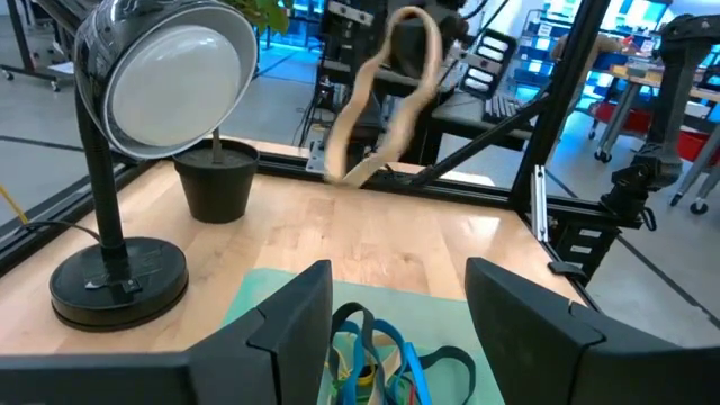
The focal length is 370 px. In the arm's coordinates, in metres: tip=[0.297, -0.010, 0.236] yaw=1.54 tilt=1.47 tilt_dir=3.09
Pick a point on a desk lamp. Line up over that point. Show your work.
Desk lamp: pixel (165, 55)
Going straight down, the gripper lands: below the image
Gap right in the image ≈ -0.139 m
Gap up in the image ≈ 0.150 m
Image right, in the arm's axes = (cos(yaw), sin(yaw)) = (cos(1.54), sin(1.54)) = (0.031, 1.000)
Image up, in the arm's axes = (-sin(yaw), cos(yaw)) = (-1.000, 0.031)
Move = gap right · image right + gap up · image up = -0.139 · (0.031, 1.000) + 0.150 · (-1.000, 0.031) = (-0.154, -0.134) m
New position = tip + move = (0.297, -0.010) + (-0.154, -0.134) = (0.143, -0.144) m
Length of the move = √((-0.154)² + (-0.134)²) = 0.204 m
Already lined up (within 0.02 m)? 0.204 ≥ 0.02, so no
